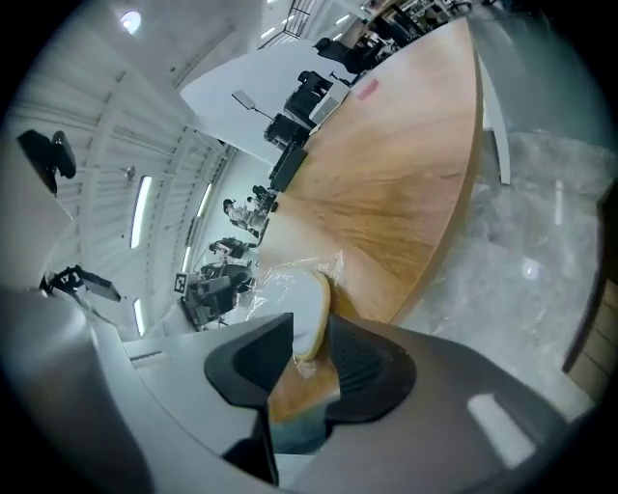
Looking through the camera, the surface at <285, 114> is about 2.3 metres away.
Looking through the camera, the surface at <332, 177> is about 0.3 metres away.
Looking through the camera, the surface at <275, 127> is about 2.1 metres away.
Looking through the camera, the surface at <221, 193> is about 4.0 metres away.
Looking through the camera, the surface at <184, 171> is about 2.5 metres away.
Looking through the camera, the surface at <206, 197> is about 3.8 metres away.
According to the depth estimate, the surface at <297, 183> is 0.6 metres from the camera.
